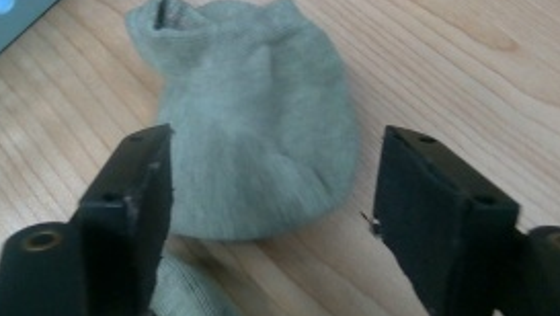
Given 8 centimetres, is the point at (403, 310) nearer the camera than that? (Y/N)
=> N
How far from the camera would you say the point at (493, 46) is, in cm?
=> 18.4 centimetres
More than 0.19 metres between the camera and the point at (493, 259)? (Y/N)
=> N
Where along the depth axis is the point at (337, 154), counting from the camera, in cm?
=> 16.4 centimetres
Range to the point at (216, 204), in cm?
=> 15.4 centimetres
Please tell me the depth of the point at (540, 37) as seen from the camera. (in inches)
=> 7.3 inches
